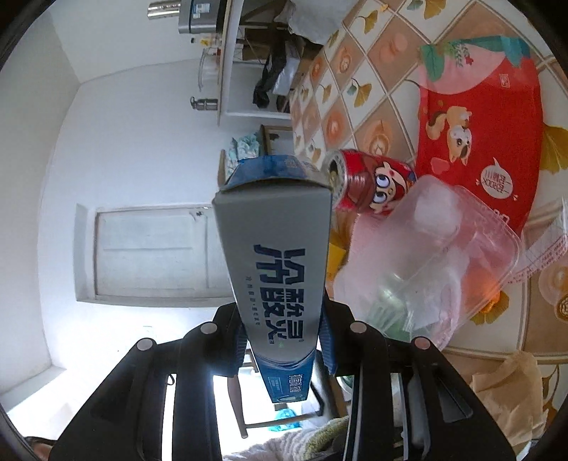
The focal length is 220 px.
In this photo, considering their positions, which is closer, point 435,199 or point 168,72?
point 435,199

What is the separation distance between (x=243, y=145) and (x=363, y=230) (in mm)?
1471

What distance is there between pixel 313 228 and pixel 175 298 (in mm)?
1951

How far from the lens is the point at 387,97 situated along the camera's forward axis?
8.37 inches

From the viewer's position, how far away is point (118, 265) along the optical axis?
1575 millimetres

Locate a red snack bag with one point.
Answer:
[479, 141]

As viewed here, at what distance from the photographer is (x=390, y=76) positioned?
19.6cm

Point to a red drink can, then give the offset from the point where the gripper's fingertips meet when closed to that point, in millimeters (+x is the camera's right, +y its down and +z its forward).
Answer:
(369,184), offset (74, -79, 46)

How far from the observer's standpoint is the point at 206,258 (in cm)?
183.0

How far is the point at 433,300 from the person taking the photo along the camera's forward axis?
0.366ft

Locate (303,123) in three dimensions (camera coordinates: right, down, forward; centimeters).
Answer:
(5.4, -28.3, 50.5)

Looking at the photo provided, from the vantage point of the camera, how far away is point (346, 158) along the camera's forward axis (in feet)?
0.572

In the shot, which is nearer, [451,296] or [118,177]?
[451,296]

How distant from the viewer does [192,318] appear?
1.569m

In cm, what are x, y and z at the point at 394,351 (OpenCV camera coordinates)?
(4.1, 4.3, 6.4)

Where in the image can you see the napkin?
[511, 390]

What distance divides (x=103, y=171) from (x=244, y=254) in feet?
7.542

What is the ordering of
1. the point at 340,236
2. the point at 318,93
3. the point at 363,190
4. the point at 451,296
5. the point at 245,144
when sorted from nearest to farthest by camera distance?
the point at 451,296
the point at 363,190
the point at 340,236
the point at 318,93
the point at 245,144

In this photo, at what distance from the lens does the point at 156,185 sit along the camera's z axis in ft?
5.468

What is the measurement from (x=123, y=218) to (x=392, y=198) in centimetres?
215.6
